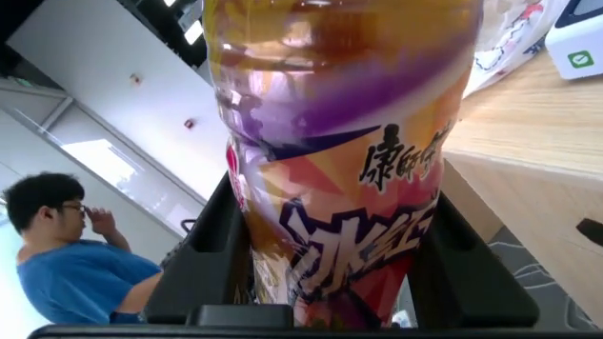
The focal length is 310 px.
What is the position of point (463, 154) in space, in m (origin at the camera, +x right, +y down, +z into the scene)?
(0.198, -0.018, 0.380)

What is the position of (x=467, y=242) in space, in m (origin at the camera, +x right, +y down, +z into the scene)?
(0.044, 0.020, 0.083)

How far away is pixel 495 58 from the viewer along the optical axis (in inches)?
15.76

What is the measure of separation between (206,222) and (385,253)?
0.165 ft

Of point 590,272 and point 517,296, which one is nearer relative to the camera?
point 517,296

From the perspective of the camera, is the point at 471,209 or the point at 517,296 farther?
the point at 471,209

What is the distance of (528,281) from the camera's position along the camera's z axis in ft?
3.654

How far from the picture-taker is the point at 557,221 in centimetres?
34.0

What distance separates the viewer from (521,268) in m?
1.169

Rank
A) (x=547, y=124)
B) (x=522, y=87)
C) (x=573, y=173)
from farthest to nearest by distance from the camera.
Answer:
1. (x=522, y=87)
2. (x=547, y=124)
3. (x=573, y=173)

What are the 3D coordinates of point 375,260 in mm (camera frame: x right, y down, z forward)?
(20, 24, 82)

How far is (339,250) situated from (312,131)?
32mm

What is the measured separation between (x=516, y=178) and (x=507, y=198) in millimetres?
91

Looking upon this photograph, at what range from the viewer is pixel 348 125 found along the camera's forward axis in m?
0.061

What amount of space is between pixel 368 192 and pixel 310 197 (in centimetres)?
1.3

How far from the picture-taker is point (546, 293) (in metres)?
1.035

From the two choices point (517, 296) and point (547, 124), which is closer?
point (517, 296)

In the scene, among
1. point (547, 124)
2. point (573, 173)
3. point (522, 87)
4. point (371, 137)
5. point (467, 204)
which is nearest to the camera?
point (371, 137)

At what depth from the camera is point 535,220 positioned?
0.388 metres

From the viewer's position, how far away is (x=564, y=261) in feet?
1.470

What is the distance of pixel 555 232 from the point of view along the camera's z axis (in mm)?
374

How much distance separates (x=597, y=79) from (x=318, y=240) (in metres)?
0.366
